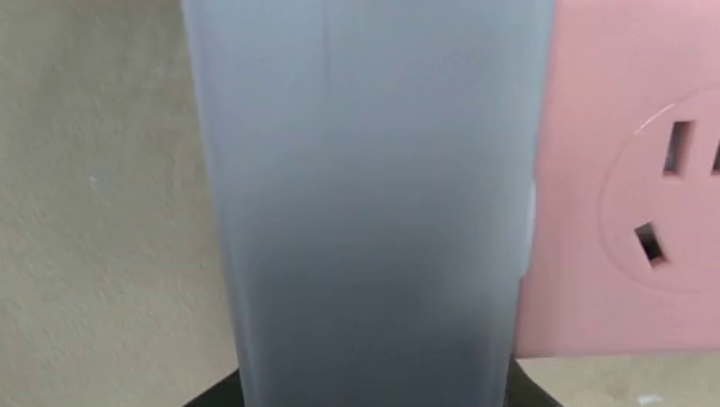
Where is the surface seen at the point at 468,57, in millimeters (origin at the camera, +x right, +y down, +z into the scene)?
(10, -13, 58)

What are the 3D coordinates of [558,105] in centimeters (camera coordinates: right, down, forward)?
(2.3, -1.1, 7.4)

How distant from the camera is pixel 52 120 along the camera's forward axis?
5.47 inches

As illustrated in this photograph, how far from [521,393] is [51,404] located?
13.4cm

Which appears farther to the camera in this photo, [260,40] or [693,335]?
[693,335]

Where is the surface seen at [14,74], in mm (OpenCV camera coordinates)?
(-66, -25, 134)

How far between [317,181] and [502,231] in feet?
0.065

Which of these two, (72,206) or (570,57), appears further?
(72,206)

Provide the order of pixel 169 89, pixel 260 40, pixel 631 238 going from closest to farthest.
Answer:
1. pixel 260 40
2. pixel 631 238
3. pixel 169 89

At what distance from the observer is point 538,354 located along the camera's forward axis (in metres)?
0.095

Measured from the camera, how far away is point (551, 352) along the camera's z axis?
0.307ft

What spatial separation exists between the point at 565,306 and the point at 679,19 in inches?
1.62

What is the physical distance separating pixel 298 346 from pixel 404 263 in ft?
0.052

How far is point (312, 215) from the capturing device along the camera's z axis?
0.066 metres

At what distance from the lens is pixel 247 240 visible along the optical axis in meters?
0.068

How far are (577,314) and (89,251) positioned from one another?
0.112 m

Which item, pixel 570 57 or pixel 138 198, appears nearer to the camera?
pixel 570 57

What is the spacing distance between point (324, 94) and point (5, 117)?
10.3cm

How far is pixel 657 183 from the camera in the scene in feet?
0.262

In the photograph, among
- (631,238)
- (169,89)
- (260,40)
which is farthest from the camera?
(169,89)

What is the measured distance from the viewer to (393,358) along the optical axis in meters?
0.075

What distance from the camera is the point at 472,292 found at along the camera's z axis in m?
0.071

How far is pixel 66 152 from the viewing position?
0.143 m
